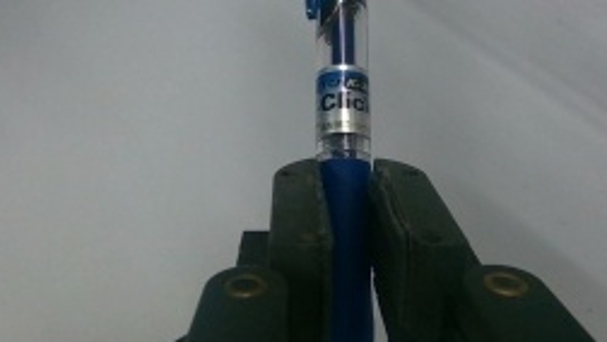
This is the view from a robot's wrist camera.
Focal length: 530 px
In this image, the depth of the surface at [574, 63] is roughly 6.4 inches.
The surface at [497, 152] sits 6.2 inches from the camera.
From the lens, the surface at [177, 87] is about 7.5 inches away.
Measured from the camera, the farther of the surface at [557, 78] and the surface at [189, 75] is the surface at [189, 75].
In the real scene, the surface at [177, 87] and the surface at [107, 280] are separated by 2.8 inches, point to point.
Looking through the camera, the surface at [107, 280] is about 6.7 inches away.
